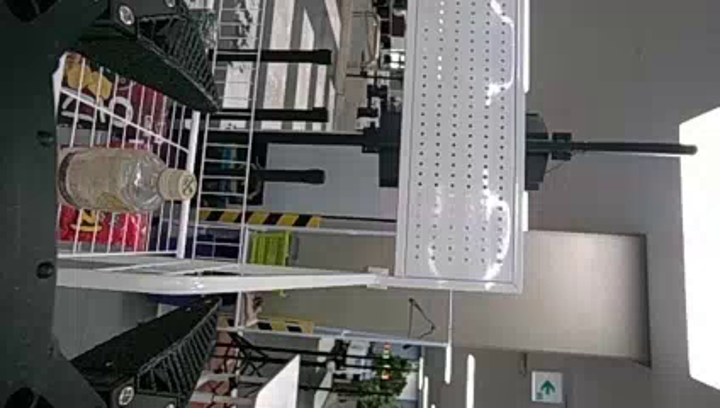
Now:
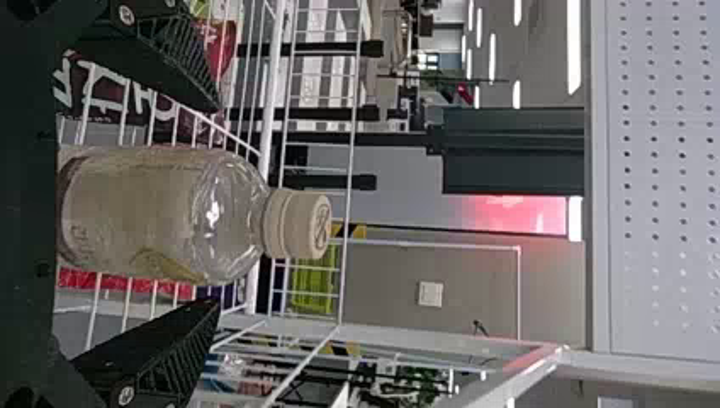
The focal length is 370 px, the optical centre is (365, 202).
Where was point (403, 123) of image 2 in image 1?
[373, 121]
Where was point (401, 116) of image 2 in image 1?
[372, 114]
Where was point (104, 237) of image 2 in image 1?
[85, 188]
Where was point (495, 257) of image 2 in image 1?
hidden
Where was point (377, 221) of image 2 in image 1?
[331, 213]
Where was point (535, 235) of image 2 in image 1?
hidden
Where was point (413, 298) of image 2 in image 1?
hidden
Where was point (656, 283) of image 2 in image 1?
[434, 233]
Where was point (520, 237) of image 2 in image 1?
hidden
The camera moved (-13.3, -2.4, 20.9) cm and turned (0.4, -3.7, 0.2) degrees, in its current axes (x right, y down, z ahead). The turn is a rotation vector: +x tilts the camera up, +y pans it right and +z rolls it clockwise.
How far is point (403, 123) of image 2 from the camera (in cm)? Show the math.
Match in image 1: (373, 121)
Lens distortion: small
Without the rotation = (373, 121) rotated by (-0.4, 3.7, -0.2) degrees = (397, 123)
Shift in x = 397 − 403 = -6 px, too small to triangulate
Depth by eye ≈ 872.3 cm
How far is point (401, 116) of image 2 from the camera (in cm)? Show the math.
Match in image 1: (372, 114)
Lens distortion: small
Without the rotation = (372, 114) rotated by (-0.4, 3.7, -0.2) degrees = (396, 116)
Shift in x = 396 − 401 = -5 px, too small to triangulate
Depth by eye ≈ 884.5 cm
